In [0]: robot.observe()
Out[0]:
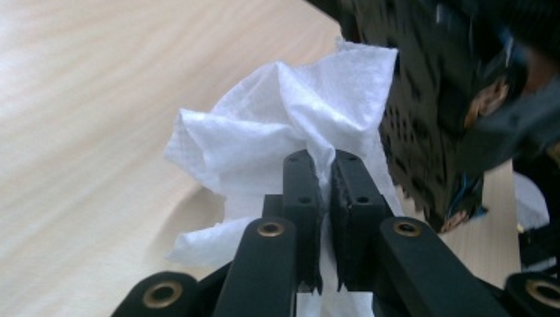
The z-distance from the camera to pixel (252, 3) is 14 inches.
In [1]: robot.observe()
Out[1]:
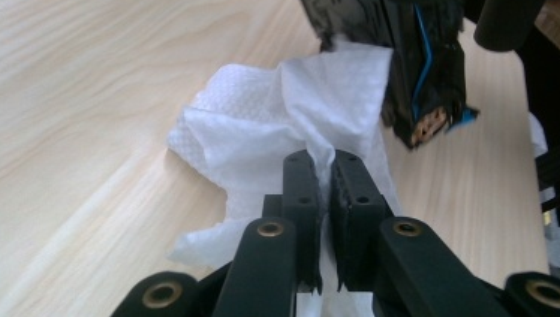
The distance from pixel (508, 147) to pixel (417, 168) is 4 inches.
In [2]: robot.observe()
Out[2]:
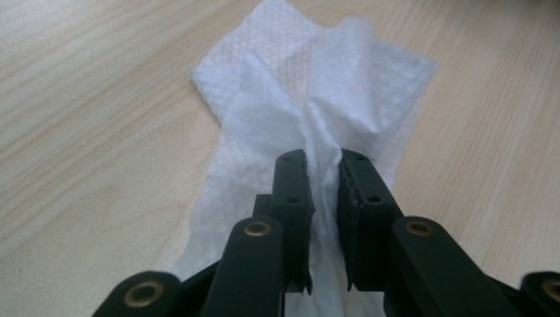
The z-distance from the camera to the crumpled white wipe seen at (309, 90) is 5 inches.
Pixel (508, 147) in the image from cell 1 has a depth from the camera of 10 inches.
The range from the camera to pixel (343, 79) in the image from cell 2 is 5 inches.
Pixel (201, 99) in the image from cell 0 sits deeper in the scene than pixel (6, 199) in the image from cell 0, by 3 inches.
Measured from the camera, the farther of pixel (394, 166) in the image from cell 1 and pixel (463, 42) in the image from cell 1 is pixel (463, 42) in the image from cell 1.
